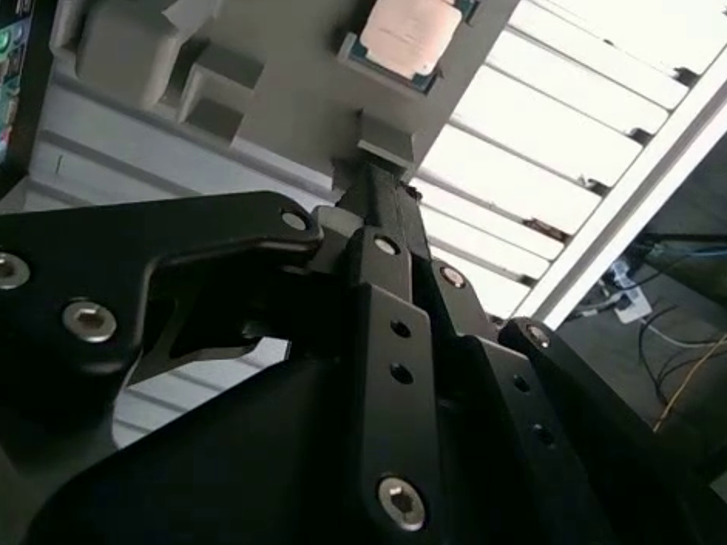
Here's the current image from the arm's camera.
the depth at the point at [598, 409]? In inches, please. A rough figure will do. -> 4 in
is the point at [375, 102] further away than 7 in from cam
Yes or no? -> yes
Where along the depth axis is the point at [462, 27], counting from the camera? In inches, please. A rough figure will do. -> 13 in
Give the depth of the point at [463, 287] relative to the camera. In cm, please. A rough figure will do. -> 13 cm
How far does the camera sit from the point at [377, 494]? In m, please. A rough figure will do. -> 0.06 m
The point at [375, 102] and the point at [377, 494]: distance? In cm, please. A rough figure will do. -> 31 cm
